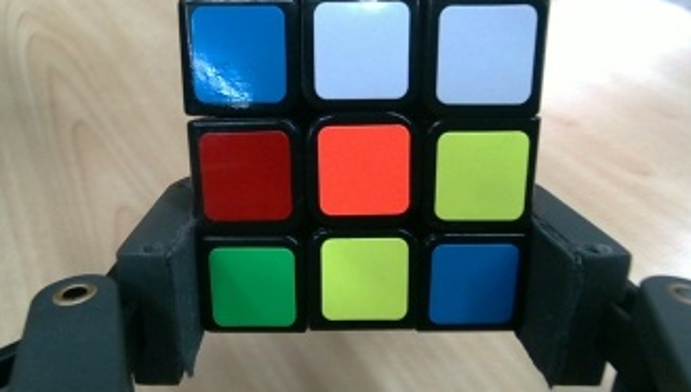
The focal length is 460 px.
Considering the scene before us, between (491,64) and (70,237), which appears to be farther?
(70,237)

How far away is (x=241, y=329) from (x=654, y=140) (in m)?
0.258

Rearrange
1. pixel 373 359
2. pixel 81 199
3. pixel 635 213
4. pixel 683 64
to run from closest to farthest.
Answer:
1. pixel 373 359
2. pixel 81 199
3. pixel 635 213
4. pixel 683 64

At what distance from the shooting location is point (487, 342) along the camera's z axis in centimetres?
15.6

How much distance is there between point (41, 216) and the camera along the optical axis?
0.162 metres

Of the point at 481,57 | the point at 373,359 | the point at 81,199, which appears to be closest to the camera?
the point at 481,57

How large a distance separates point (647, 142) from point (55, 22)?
34.0 centimetres

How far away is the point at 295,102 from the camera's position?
75mm

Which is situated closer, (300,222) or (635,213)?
(300,222)

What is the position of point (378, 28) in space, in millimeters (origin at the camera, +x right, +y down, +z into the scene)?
(5, -26, 72)

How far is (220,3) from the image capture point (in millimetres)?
70

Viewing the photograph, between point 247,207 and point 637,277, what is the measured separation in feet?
0.558

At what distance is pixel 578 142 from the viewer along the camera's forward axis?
0.243 meters

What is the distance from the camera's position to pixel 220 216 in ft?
0.263

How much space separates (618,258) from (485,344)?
0.092 meters

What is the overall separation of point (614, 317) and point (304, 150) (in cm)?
5.4

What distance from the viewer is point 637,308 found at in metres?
0.068

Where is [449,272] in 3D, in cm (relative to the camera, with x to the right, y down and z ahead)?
(1.8, 1.4, 8.4)

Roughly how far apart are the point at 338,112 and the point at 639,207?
0.193 meters

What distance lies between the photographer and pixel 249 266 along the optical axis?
81mm

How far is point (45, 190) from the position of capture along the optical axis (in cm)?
17.0

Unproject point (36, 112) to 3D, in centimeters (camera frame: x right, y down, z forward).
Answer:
(-14.3, -3.8, 19.9)

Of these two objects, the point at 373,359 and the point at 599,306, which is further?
the point at 373,359
